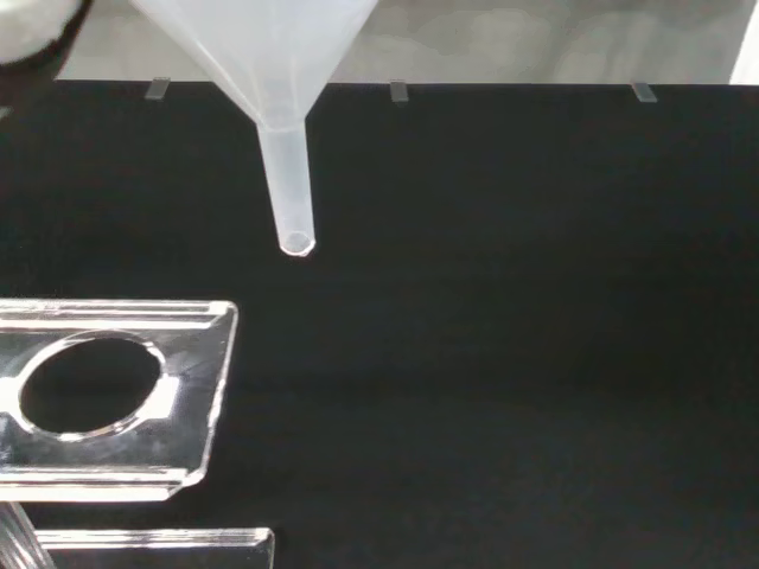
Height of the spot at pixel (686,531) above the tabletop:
0.000 m
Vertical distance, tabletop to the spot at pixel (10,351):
0.186 m
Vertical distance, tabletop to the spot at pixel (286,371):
0.000 m
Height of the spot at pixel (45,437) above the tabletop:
0.187 m
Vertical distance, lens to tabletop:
0.373 m
